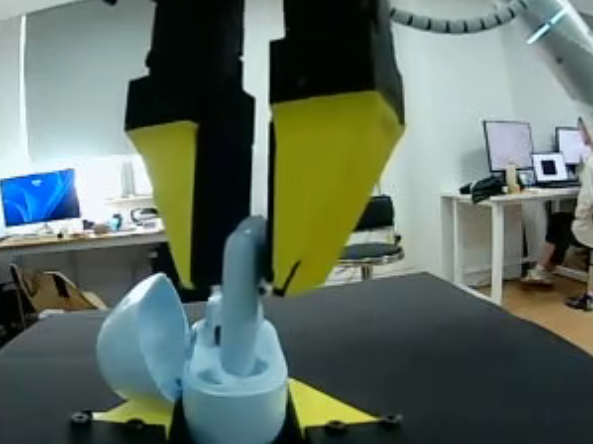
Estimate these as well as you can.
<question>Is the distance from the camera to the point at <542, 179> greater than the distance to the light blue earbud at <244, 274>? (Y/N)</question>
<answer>Y</answer>
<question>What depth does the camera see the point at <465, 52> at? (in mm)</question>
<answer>~2835mm</answer>
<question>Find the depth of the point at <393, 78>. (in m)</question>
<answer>~0.079m</answer>
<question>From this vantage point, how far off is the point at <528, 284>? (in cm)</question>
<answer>~267.1cm</answer>
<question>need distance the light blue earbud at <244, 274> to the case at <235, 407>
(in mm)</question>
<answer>~29mm</answer>
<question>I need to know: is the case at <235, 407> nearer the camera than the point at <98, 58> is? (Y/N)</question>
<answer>Y</answer>
